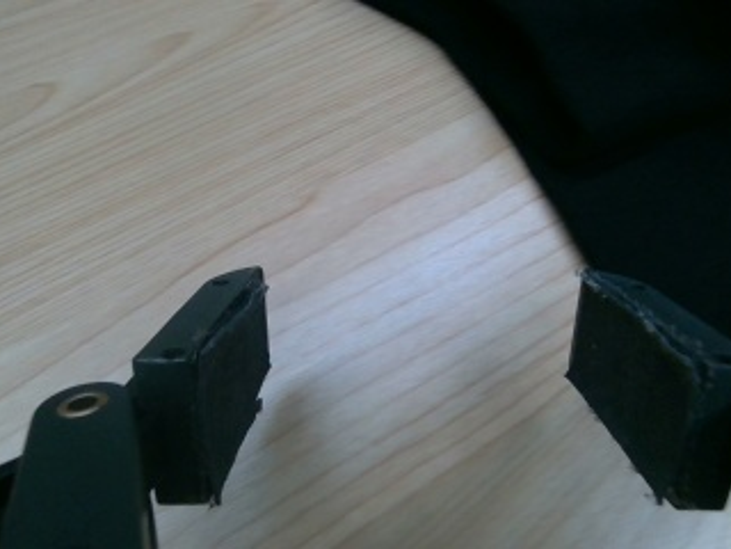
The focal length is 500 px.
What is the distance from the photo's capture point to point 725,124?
157 millimetres

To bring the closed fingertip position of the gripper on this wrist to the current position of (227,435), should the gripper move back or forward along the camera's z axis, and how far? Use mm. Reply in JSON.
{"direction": "back", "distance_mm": 44}

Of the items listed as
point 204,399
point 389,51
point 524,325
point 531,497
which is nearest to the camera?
point 204,399

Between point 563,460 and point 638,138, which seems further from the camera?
point 638,138

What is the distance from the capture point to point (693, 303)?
0.375ft

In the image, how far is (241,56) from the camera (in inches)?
7.04

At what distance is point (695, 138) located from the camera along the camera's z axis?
15.4 cm

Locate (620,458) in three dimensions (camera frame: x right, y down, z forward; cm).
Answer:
(5.6, 4.0, 10.7)

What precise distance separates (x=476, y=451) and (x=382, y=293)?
44 mm

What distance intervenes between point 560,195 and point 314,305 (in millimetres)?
78

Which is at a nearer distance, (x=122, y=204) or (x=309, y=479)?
(x=309, y=479)

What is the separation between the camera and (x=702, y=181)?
14.4 centimetres

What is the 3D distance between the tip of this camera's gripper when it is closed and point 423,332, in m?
0.01

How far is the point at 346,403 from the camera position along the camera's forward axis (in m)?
0.11

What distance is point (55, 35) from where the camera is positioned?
0.19 metres

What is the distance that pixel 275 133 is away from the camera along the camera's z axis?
0.16 m

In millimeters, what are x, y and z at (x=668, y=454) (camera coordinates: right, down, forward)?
(42, 25, 67)

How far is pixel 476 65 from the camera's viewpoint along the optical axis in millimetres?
172

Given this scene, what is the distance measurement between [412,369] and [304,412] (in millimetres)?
27

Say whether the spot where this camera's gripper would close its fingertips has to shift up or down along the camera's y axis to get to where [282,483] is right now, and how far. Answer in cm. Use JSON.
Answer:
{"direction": "down", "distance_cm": 3.7}

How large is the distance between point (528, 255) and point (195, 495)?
4.01 inches

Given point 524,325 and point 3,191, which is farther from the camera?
point 3,191

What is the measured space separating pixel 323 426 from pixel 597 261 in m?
0.08

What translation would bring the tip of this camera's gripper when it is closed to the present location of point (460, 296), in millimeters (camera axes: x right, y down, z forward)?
(13, -2, 14)

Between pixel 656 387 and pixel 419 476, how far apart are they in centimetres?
5.4

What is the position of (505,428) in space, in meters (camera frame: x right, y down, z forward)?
(0.032, 0.035, 0.110)

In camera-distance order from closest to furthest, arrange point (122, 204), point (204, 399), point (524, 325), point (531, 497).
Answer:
1. point (204, 399)
2. point (531, 497)
3. point (524, 325)
4. point (122, 204)
